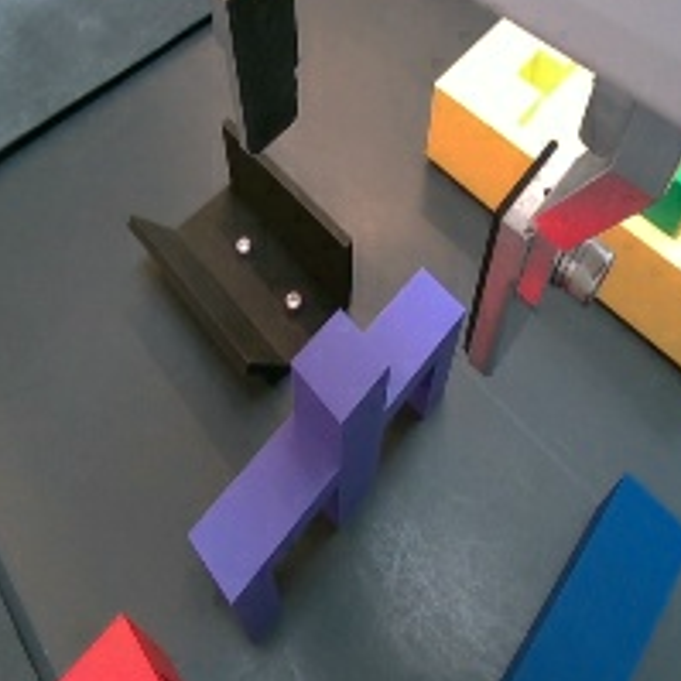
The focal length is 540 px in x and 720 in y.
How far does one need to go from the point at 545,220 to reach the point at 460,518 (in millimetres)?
216

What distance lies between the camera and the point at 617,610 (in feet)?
0.798

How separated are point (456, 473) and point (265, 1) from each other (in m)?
0.227

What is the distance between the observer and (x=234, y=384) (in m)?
0.334

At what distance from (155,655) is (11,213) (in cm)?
28.9

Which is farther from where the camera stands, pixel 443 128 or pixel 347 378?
pixel 443 128

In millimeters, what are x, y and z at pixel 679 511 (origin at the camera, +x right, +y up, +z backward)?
(192, -73, -300)

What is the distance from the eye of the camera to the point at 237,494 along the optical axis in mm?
234

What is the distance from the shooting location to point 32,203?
39.7cm

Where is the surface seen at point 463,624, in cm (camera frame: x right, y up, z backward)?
(6.3, -11.0, -27.5)

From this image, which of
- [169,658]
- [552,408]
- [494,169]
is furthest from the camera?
[494,169]

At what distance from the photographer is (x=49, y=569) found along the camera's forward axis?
0.937 feet

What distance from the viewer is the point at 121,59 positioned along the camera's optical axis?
452mm

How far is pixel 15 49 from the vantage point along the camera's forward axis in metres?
0.411

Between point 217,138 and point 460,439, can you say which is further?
point 217,138

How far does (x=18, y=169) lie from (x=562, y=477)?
16.75 inches

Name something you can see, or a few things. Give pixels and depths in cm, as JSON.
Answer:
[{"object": "fixture", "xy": [248, 265], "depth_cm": 36.7}]

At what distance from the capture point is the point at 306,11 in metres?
0.501
